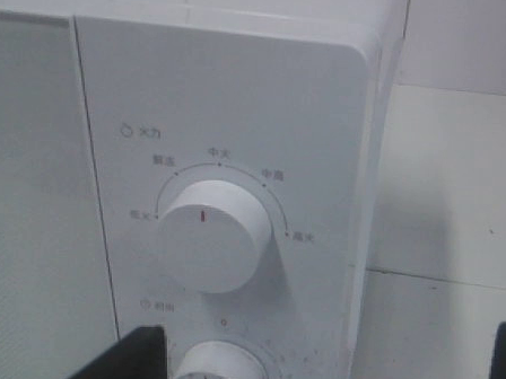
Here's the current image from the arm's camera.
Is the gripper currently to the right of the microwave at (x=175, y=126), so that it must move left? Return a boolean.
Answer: true
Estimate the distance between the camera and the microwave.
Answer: 18.7 centimetres
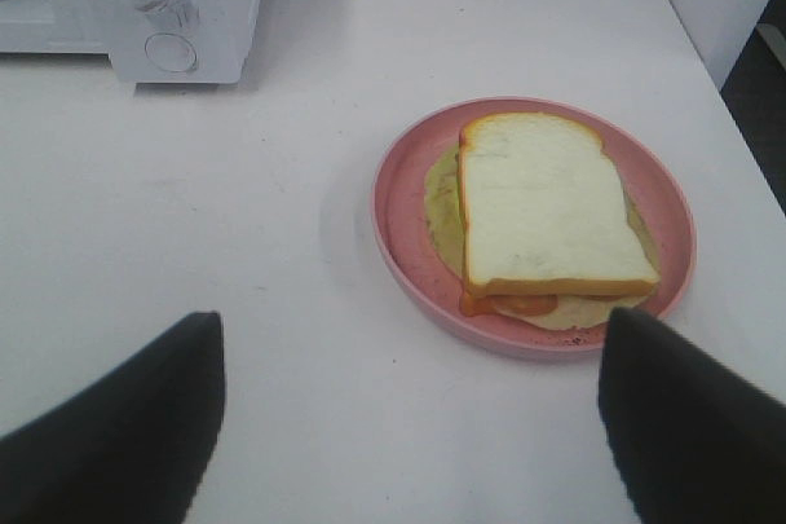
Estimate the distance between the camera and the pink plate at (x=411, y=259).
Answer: 42.7 centimetres
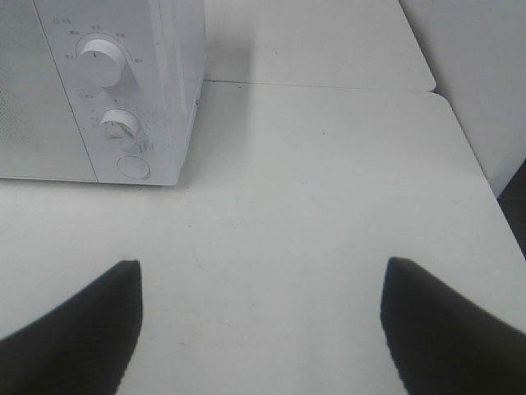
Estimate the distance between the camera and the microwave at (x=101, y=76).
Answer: 35.9 centimetres
